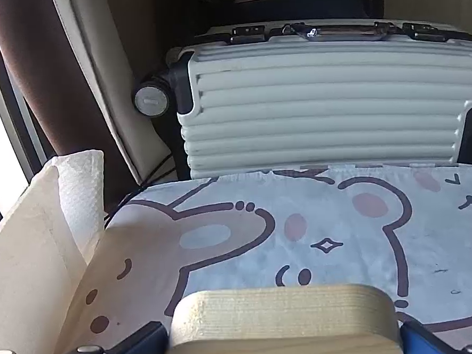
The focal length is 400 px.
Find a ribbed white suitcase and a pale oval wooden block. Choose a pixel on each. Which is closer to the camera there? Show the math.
Ribbed white suitcase: pixel (311, 91), depth: about 50.7 cm
Pale oval wooden block: pixel (305, 339), depth: about 12.6 cm
Depths: 12.6 < 50.7
Answer: pale oval wooden block
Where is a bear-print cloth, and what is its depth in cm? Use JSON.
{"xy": [433, 236], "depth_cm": 46.8}
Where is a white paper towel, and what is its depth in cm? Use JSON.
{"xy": [12, 298], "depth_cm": 31.7}
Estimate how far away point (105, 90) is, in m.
0.46
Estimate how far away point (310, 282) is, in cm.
43.0
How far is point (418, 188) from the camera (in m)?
0.53
